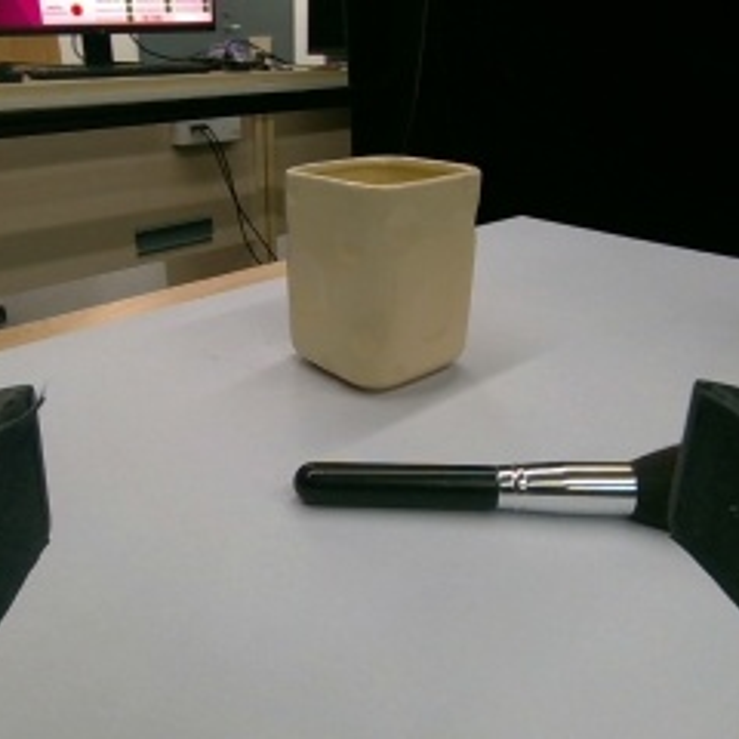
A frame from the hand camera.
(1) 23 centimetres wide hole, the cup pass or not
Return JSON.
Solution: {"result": true}
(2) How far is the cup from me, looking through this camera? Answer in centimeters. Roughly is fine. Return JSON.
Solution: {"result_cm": 31}
